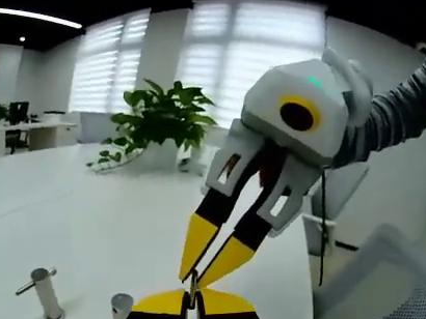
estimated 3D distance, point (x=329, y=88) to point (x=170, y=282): 11.1 inches
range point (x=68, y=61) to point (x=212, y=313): 199.9 inches
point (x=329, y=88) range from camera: 4.4 inches
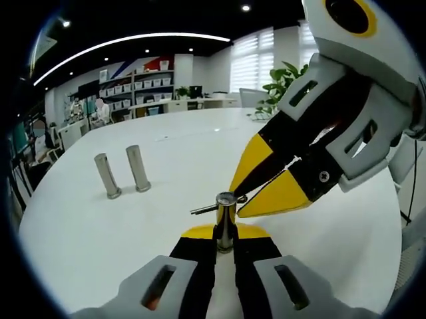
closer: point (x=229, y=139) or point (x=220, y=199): Point (x=220, y=199)
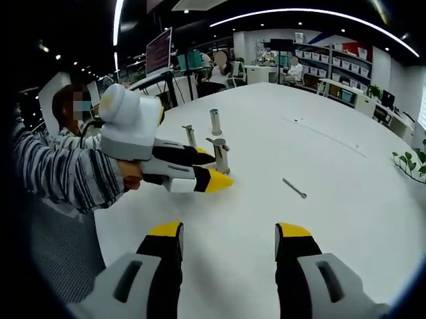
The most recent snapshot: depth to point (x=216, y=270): 5.1 inches
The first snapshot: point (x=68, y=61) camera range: 140.4 inches
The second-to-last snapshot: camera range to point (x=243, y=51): 118.3 inches
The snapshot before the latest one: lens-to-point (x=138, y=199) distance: 6.4 inches
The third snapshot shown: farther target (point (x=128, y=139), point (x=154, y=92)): Point (x=154, y=92)
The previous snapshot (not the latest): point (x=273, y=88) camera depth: 24.3 inches
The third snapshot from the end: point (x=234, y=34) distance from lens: 95.3 inches
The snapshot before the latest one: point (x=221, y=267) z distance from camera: 3.8 inches
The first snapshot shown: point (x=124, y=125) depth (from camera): 29.8 inches
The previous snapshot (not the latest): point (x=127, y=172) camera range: 8.6 inches
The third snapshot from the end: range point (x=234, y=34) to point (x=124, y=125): 89.8 inches
